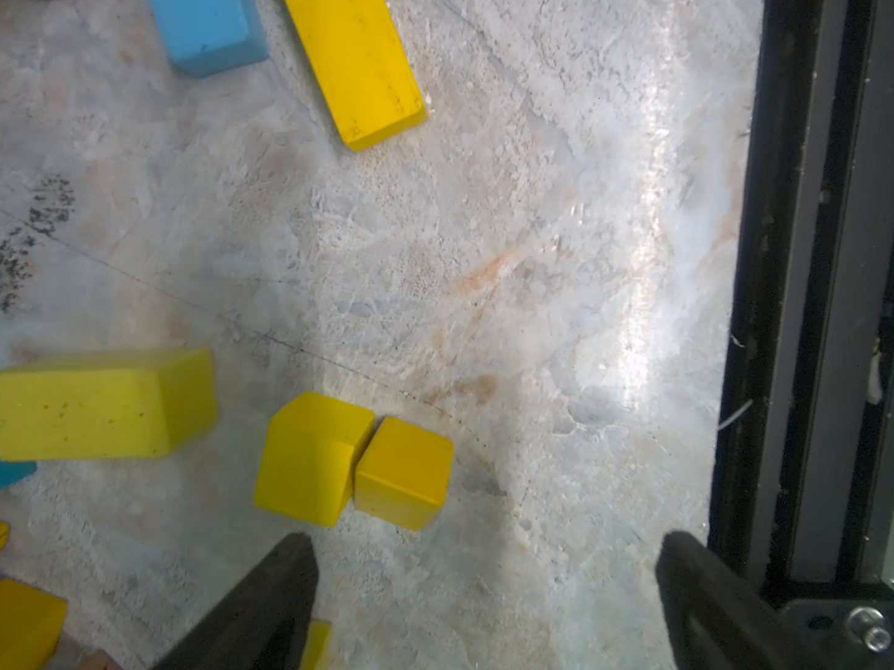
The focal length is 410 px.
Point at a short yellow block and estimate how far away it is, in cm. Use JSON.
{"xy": [405, 465], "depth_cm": 14.2}
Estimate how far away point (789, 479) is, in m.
0.17
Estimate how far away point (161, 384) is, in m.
0.14
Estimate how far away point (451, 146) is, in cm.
15.2
